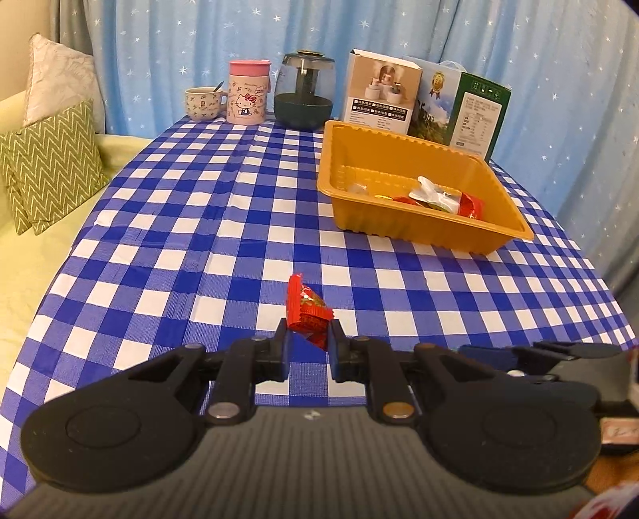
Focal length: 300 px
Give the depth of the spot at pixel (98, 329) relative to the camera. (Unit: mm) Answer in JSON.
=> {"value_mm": 198}
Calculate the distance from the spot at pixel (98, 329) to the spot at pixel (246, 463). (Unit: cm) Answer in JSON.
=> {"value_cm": 22.8}
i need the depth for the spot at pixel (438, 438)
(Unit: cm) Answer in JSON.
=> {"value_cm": 4.7}
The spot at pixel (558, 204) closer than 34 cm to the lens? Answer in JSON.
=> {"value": false}
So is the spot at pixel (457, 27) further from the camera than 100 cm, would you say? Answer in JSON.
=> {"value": false}
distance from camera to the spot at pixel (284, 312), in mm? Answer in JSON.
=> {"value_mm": 246}
